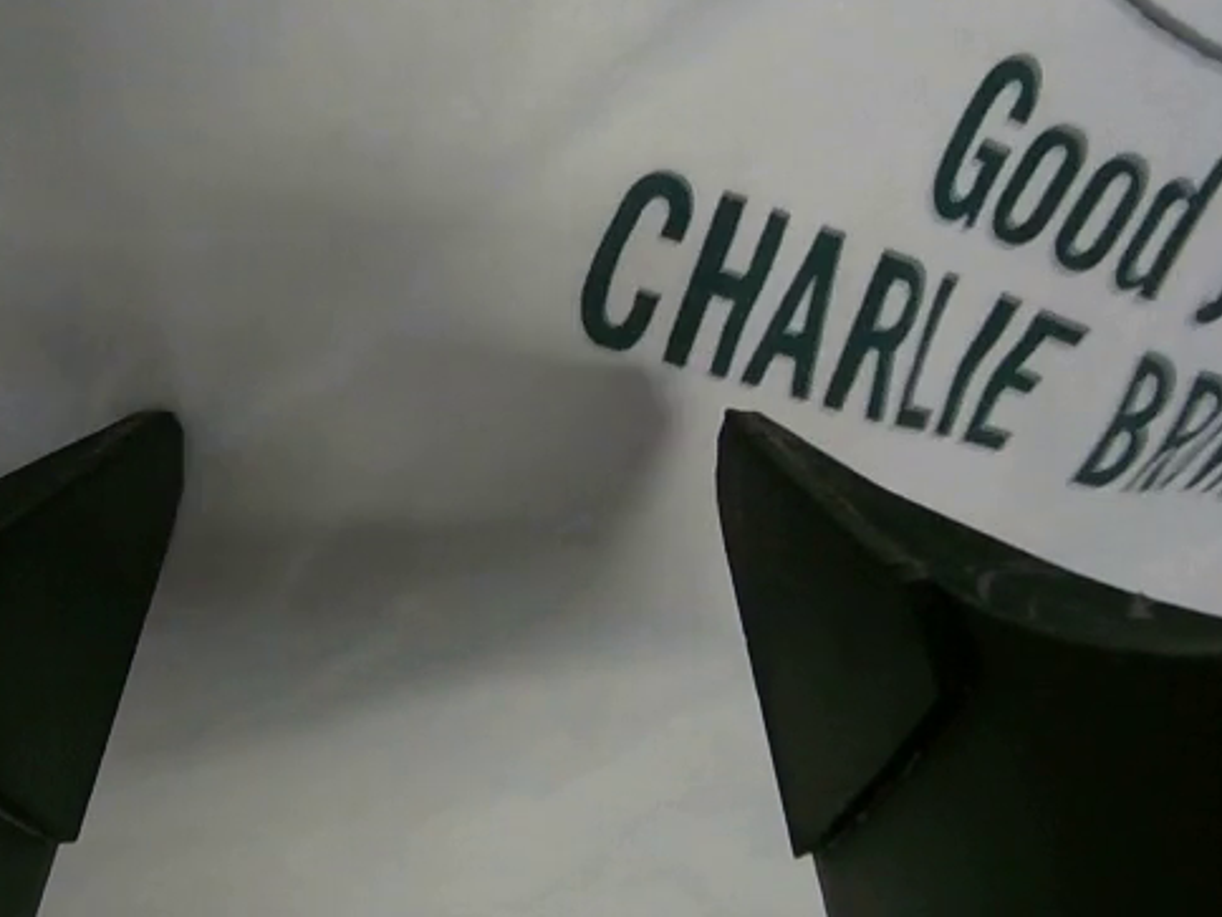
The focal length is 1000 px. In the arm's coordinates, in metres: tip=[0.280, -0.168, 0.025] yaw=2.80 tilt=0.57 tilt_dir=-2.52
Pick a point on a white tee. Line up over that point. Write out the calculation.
White tee: pixel (448, 102)
Spot straight below the gripper: (410, 393)
Offset right in the image ~ 0.006 m
Offset up in the image ~ 0.048 m
Image right, in the arm's axes = (cos(yaw), sin(yaw)) = (cos(2.80), sin(2.80)) = (-0.942, 0.335)
Image up, in the arm's axes = (-sin(yaw), cos(yaw)) = (-0.335, -0.942)
Move = offset right * image right + offset up * image up = 0.006 * (-0.942, 0.335) + 0.048 * (-0.335, -0.942) = (-0.022, -0.043) m
Goal = tip + move = (0.280, -0.168) + (-0.022, -0.043) = (0.258, -0.211) m
Length of the move = sqrt((-0.022)**2 + (-0.043)**2) = 0.048 m
Already lined up (within 0.02 m)? 0.048 >= 0.02, so no
